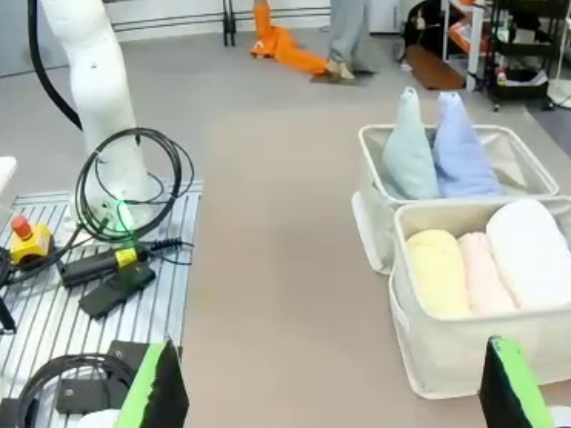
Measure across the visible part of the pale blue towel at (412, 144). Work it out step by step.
Real size ≈ 7.4 cm
Opposite edges: (384, 150), (428, 142)
Size in the image = √((428 - 384)² + (150 - 142)²) = 45 px
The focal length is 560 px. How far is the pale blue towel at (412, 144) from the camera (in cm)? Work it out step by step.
Distance from the camera = focal length · real size / size in the image = 560 · 7.4 / 45 = 92.1 cm
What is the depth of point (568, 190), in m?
2.577
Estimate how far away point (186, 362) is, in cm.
68.3
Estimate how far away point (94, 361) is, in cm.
82.0
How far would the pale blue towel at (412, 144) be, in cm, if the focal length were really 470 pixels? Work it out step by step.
Distance from the camera = focal length · real size / size in the image = 470 · 7.4 / 45 = 77.3 cm
